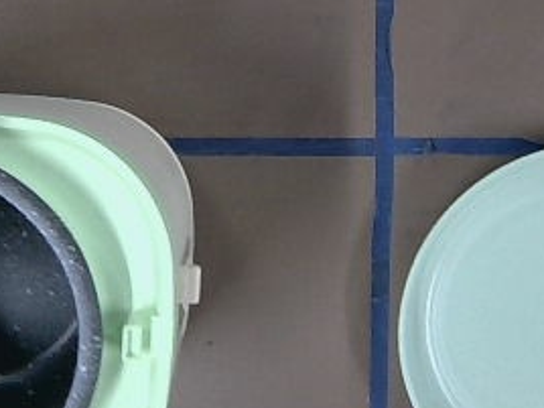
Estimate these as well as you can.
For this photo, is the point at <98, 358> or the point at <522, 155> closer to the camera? point at <98, 358>
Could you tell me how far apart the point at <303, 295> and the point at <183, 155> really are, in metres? 0.102
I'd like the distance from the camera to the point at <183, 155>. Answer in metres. 0.511
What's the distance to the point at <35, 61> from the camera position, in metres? 0.502
